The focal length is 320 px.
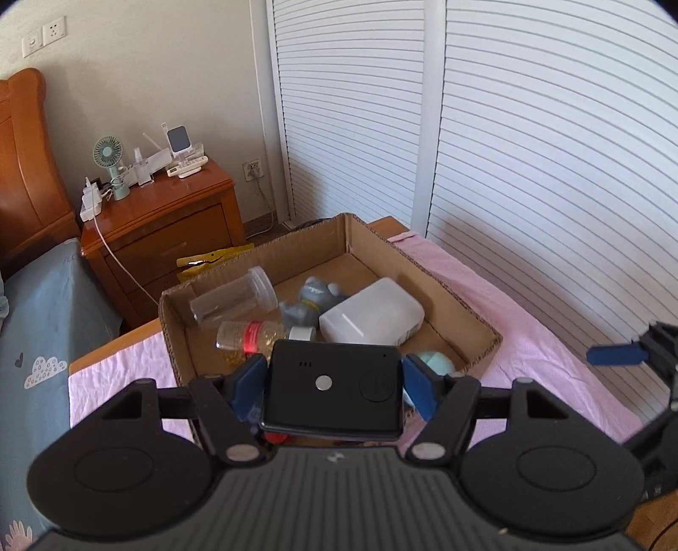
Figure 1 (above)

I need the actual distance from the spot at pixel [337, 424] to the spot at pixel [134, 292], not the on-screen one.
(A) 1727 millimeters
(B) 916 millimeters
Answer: B
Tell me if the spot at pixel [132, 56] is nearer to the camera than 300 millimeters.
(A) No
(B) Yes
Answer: A
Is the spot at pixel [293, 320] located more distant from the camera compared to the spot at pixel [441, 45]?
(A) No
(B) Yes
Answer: A
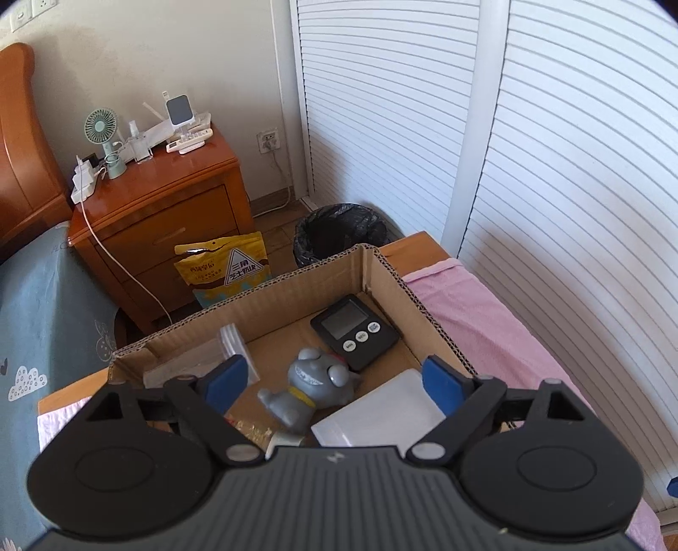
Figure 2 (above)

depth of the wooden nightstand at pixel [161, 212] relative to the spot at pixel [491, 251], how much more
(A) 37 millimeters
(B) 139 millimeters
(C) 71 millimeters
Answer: B
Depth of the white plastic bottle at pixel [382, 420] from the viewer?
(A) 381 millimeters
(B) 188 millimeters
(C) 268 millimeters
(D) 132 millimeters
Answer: B
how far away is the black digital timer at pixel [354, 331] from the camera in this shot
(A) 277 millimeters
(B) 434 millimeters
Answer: A
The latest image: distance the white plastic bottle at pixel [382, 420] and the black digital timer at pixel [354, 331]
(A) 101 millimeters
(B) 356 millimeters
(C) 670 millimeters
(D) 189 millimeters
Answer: A
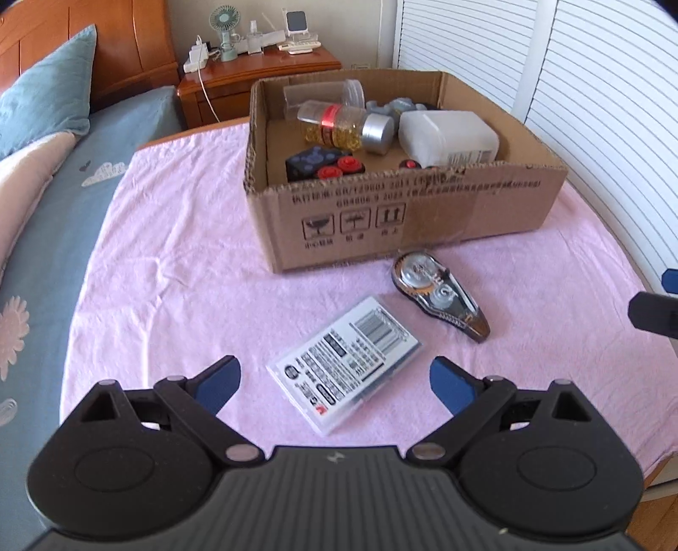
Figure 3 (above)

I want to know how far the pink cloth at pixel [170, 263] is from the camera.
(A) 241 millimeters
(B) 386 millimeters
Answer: A
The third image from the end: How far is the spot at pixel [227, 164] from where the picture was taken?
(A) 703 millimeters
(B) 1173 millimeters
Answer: B
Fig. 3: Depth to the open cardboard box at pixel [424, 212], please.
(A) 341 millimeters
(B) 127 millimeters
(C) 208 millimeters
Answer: C
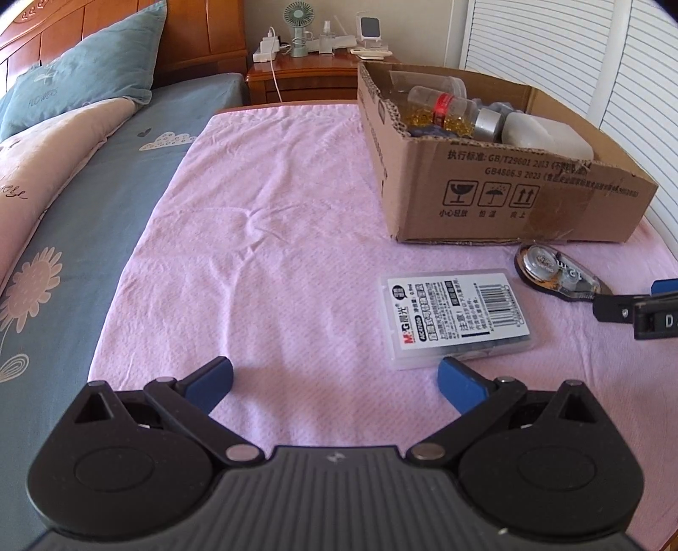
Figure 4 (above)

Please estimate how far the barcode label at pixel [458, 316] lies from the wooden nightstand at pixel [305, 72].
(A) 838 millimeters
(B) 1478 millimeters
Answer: A
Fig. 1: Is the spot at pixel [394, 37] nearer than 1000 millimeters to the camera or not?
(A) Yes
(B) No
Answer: A
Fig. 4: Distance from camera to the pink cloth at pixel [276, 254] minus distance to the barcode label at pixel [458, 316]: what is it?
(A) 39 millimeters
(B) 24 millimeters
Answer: A
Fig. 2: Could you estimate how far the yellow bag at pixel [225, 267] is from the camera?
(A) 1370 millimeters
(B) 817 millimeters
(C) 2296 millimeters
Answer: B
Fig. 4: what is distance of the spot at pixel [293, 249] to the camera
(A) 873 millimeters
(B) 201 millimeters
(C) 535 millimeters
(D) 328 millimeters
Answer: B
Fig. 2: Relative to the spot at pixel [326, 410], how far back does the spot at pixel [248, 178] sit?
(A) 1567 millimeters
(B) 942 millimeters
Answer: B
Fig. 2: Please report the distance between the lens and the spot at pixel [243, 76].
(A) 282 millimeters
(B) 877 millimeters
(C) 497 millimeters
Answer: B
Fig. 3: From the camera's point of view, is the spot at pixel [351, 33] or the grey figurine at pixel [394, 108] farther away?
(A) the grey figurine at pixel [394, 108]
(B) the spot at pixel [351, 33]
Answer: B
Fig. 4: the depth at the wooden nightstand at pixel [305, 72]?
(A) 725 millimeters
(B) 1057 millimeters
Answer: A
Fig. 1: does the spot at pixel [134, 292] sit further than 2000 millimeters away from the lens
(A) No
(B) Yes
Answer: A
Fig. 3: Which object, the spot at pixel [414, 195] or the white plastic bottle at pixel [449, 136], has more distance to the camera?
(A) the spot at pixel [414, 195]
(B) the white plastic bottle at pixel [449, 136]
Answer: B
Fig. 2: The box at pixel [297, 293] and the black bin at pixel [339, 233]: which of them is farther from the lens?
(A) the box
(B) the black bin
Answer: B
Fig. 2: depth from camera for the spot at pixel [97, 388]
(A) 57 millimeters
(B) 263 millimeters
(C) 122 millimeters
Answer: B
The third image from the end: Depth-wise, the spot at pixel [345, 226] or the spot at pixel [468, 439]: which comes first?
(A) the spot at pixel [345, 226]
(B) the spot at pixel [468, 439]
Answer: B
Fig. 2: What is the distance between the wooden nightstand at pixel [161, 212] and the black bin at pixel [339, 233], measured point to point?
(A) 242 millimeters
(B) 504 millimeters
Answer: B
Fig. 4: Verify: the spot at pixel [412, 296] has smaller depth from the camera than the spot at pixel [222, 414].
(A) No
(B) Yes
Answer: A
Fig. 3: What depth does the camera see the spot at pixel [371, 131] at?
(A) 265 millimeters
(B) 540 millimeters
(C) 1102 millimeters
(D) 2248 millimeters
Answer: A
